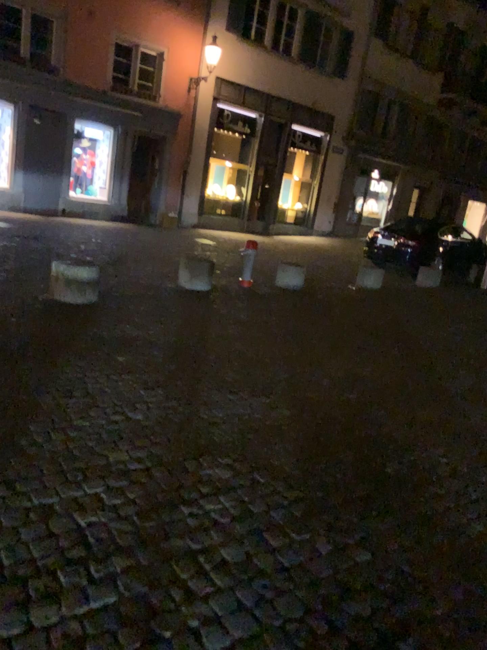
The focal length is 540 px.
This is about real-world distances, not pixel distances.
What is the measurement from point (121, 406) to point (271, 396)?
3.47 feet

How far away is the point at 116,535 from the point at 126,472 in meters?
0.47

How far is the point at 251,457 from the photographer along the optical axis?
279 centimetres

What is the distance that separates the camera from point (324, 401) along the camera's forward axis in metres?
3.76

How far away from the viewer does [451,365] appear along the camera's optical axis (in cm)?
493

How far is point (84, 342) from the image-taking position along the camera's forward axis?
417 centimetres

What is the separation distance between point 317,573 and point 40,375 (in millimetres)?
2236

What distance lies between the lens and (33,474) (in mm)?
2346

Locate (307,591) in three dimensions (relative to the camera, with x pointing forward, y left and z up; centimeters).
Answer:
(186, -22, -95)

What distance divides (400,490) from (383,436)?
0.64 metres

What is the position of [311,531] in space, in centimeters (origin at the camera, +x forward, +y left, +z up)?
(223, -29, -88)

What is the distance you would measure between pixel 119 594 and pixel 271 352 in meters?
3.11

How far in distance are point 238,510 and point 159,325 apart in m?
2.87

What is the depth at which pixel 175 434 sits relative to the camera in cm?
293

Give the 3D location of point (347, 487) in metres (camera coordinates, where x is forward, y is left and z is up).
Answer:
(2.63, -0.51, -0.83)

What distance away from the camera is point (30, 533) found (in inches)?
77.9

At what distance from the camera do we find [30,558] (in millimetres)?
1855

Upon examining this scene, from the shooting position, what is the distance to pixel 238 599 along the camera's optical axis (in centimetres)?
178
